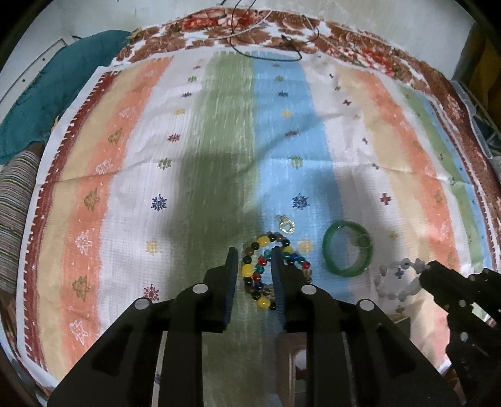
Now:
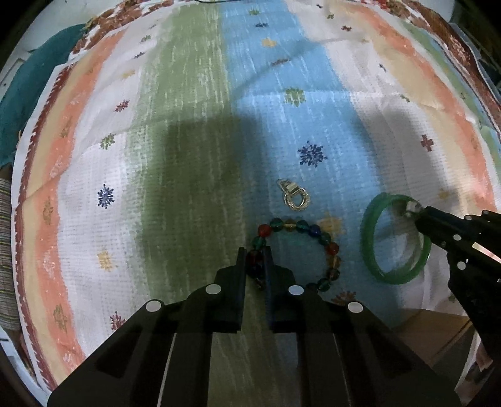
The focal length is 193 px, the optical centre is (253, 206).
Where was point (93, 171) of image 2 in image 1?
[148, 181]
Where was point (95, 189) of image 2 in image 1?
[149, 196]
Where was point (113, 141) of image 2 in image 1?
[169, 165]
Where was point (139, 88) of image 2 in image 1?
[189, 128]
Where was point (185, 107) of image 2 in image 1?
[225, 155]
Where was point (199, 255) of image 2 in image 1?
[225, 251]
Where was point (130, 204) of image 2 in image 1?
[181, 213]
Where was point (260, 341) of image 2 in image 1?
[256, 310]
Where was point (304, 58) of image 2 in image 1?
[308, 133]
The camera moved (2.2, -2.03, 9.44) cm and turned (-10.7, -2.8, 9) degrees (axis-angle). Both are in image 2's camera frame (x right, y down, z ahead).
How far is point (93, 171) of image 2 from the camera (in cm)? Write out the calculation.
In image 1: (148, 181)
Lens distortion: too large to triangulate
Depth by eye ≈ 14.3 cm
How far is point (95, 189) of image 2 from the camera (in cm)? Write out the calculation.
In image 1: (149, 196)
Lens distortion: too large to triangulate
Depth by eye ≈ 14.0 cm
